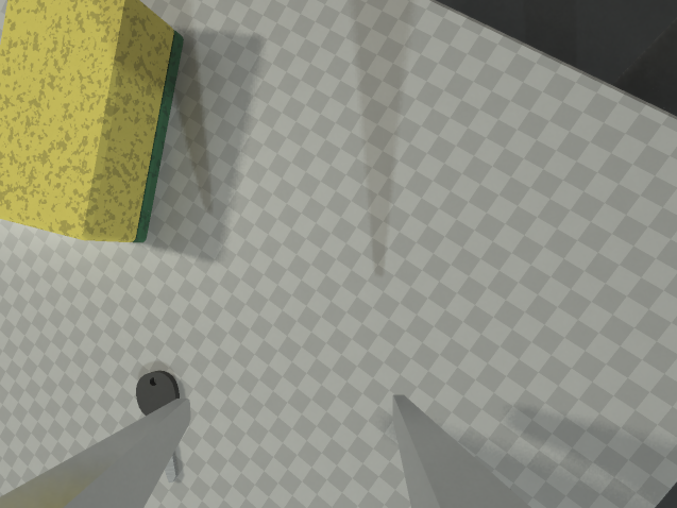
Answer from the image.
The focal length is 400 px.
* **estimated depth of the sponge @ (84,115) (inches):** 6.3
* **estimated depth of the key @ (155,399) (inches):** 7.4
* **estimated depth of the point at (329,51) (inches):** 6.7
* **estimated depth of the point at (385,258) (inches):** 6.4
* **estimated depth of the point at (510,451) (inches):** 5.9
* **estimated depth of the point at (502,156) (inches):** 6.0
